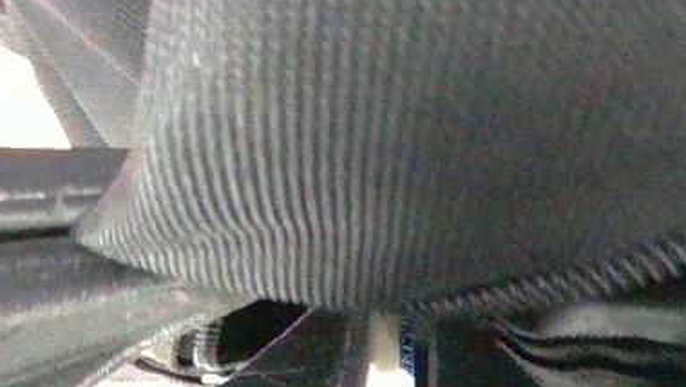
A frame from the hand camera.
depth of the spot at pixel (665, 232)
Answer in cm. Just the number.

8.4

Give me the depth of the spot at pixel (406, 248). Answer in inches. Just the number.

3.6

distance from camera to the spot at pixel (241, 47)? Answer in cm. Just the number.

7.9

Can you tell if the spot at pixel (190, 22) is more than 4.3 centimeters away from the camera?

Yes.

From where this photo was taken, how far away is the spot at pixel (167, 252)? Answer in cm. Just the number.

9.3

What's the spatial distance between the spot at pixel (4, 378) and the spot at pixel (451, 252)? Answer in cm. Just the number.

6.0

